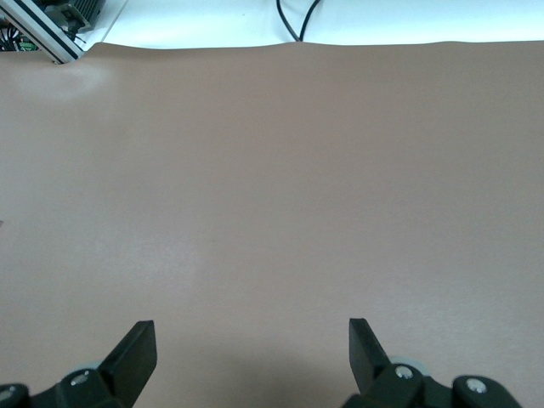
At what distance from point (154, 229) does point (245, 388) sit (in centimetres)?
22.6

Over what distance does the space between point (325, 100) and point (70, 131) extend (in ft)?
1.449

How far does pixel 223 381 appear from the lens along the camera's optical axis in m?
0.330

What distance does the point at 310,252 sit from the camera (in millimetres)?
361

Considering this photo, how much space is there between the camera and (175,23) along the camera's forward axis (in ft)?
2.039

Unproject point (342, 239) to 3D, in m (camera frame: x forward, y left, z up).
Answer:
(0.357, -0.074, -0.037)

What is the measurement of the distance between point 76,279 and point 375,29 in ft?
1.781

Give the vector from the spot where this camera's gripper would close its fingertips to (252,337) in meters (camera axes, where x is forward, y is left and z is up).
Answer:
(0.177, 0.011, -0.077)

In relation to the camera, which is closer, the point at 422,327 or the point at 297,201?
the point at 422,327

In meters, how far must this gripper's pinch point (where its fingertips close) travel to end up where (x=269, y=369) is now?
0.190

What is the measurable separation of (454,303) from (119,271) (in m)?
0.384

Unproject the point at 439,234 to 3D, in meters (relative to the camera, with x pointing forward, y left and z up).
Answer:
(0.331, -0.167, -0.029)

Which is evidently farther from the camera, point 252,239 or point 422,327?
point 252,239

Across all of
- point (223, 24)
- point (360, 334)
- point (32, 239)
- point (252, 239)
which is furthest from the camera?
point (223, 24)

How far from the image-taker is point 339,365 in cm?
30.8

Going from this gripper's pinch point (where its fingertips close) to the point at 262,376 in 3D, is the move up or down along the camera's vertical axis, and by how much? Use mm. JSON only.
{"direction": "down", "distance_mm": 109}

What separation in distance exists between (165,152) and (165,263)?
170mm

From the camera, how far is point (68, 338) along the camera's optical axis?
1.313ft

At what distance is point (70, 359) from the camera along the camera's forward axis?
1.271 ft

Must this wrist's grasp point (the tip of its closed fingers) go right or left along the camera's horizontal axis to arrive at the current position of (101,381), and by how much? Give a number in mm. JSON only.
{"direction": "left", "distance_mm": 43}

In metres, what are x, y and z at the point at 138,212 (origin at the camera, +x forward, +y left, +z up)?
(0.452, 0.187, -0.009)

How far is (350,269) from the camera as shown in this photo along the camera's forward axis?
0.341m

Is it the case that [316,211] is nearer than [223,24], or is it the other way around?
[316,211]

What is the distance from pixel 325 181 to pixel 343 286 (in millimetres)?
125

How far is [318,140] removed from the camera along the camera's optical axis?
0.418m

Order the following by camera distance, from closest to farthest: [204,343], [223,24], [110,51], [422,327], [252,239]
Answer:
[422,327], [204,343], [252,239], [223,24], [110,51]

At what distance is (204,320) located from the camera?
362mm
